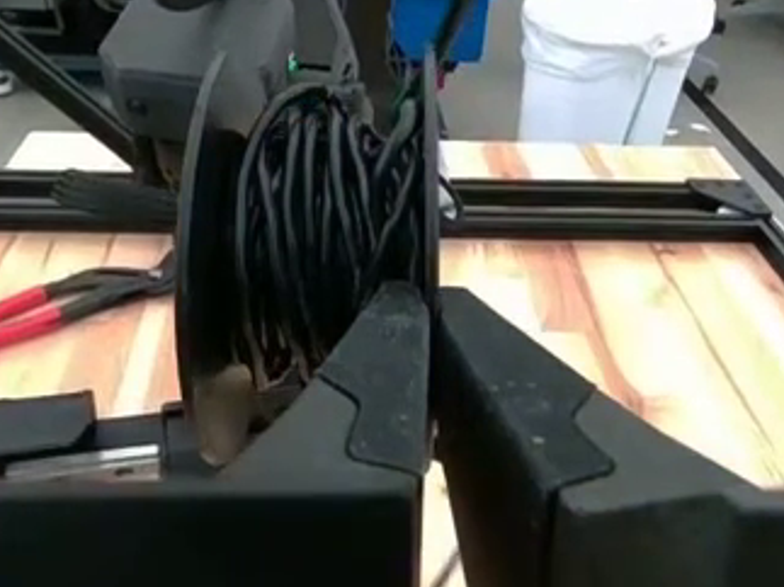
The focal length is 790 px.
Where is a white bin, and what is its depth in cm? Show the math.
Position in the image: (620, 27)
Endpoints: (524, 56), (691, 60)
Size in the image = √((691 − 524)² + (60 − 56)²) = 167 px
Physical size ≈ 38.6 cm
Distance from the camera = focal length × physical size / size in the image = 790 × 38.6 / 167 = 182.6 cm
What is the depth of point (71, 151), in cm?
80.5
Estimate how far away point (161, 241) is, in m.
0.690
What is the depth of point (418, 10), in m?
2.047
